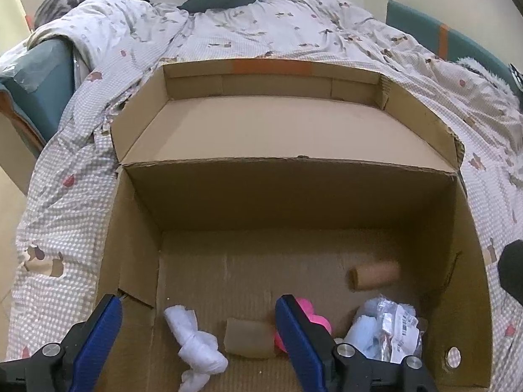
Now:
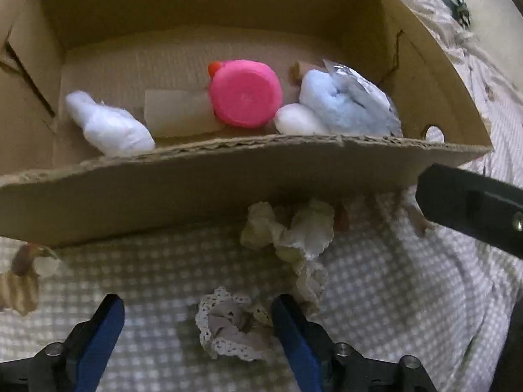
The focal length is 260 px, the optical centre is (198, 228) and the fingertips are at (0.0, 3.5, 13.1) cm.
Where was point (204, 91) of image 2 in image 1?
[272, 330]
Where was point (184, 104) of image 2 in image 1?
[255, 336]
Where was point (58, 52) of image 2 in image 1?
[155, 239]
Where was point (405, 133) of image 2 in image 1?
[431, 353]
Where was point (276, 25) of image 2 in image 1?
[350, 227]
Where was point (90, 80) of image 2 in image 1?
[183, 284]
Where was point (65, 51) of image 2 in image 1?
[162, 233]
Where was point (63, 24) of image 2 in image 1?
[160, 217]
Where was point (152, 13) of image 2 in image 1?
[242, 220]
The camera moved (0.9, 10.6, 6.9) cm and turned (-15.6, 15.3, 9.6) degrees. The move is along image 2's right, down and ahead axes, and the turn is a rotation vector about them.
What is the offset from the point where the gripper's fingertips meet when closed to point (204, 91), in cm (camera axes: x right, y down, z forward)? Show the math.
Same point in image 1: (272, 330)
Lens distortion: too large to triangulate
Depth ≈ 14.9 cm
Right of the camera ≈ 0.4 cm
Down from the camera ≈ -8.7 cm
From the fingertips = (right, down, depth) - fingertips = (0.4, -8.7, 14.9) - (0.0, 3.5, 13.1) = (0.4, -12.2, 1.8) cm
Between the fingers? no
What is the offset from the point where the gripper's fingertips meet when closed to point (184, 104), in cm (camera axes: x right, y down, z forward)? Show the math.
Same point in image 1: (255, 336)
Lens distortion: too large to triangulate
Depth ≈ 14.9 cm
Right of the camera ≈ -0.8 cm
Down from the camera ≈ -7.8 cm
From the fingertips = (right, down, depth) - fingertips = (-0.8, -7.8, 14.9) - (0.0, 3.5, 13.1) = (-0.8, -11.3, 1.8) cm
Between the fingers? no
